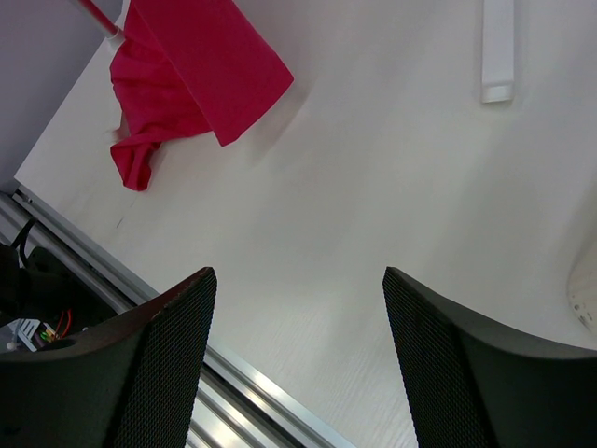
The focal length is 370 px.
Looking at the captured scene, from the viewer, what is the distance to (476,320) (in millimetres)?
90

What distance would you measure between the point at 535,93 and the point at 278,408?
1.344ft

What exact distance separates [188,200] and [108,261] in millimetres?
146

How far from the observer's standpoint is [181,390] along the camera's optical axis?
108mm

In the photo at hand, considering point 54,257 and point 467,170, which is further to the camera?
point 54,257

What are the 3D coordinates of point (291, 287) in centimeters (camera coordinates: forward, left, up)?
(39.6, 1.2, -6.4)

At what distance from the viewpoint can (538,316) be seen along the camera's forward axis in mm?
310

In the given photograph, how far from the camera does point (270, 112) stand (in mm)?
474

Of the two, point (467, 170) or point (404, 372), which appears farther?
point (467, 170)

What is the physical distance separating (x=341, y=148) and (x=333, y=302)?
6.89 inches

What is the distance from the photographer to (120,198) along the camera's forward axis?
1.720 ft

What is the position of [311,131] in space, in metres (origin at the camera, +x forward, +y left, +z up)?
(0.443, -0.011, 0.118)

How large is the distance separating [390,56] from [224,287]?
33.8cm

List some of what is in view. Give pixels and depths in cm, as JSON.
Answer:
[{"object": "aluminium rail", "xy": [242, 392], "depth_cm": 38.3}, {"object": "t-shirt", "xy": [187, 75], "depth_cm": 36.1}]

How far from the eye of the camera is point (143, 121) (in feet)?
1.671

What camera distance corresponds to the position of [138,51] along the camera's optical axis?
0.538 metres

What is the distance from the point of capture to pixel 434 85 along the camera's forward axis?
0.405m

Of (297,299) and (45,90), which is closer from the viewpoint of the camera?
(297,299)
